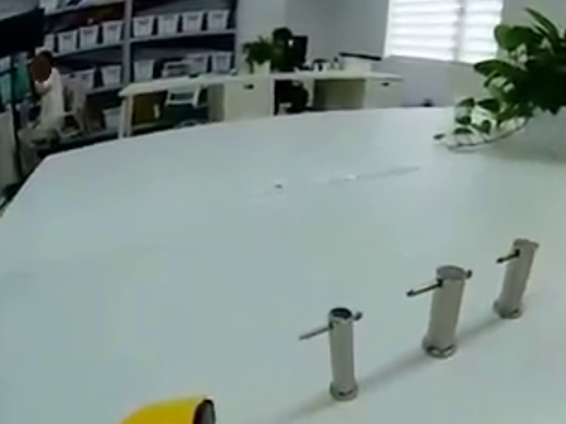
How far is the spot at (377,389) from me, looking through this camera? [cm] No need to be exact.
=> Roughly 23cm from the viewpoint.
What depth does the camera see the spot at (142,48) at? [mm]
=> About 4684mm from the camera.
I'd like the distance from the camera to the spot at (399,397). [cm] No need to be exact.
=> The depth is 22cm.
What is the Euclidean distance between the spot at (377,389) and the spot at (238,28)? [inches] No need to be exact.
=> The distance is about 216in.
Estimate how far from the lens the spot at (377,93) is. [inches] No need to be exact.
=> Around 130in.
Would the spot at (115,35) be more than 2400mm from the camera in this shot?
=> yep
